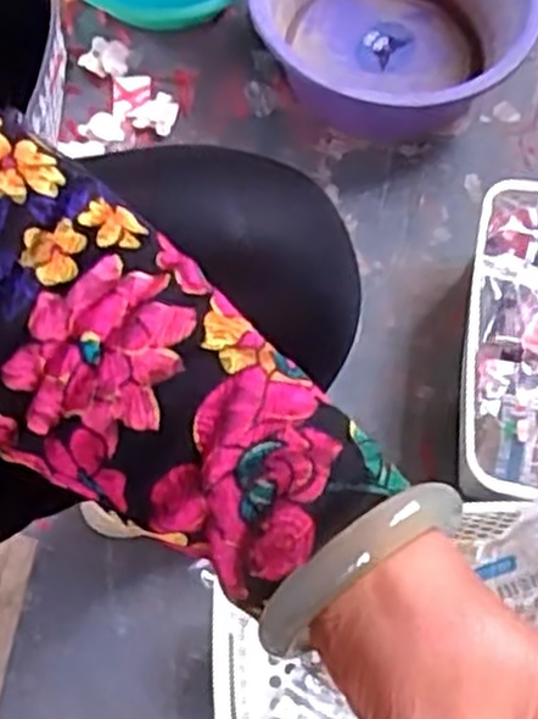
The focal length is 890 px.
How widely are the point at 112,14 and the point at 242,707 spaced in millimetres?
725

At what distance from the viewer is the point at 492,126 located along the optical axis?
96.5 centimetres

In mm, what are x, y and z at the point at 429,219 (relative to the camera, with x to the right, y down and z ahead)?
(166, -144, 923)

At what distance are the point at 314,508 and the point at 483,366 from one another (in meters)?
0.53

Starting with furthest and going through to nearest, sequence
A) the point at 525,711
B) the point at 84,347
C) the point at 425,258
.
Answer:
the point at 425,258, the point at 84,347, the point at 525,711

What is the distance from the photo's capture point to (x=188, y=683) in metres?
0.73

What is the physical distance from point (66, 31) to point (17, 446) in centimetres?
85.3

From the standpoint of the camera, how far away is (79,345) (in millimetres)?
283

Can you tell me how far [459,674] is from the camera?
0.23 metres

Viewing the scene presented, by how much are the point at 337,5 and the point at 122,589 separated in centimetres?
67.9

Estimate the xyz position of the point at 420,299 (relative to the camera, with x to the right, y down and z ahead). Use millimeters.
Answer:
(151, -60, 887)

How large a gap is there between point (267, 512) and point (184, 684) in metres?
0.53

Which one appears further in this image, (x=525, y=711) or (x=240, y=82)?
(x=240, y=82)

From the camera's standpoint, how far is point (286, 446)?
266mm

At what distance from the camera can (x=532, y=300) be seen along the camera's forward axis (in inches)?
30.23

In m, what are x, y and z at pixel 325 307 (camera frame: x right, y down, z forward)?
(0.024, -0.022, 0.376)

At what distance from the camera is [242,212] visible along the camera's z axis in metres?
0.36

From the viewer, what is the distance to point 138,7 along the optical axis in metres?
0.95

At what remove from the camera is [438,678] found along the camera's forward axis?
0.23 metres

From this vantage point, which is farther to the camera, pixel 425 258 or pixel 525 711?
pixel 425 258

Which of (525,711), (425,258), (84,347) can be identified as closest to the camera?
(525,711)

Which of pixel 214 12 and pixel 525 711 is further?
pixel 214 12

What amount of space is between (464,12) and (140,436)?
2.837ft
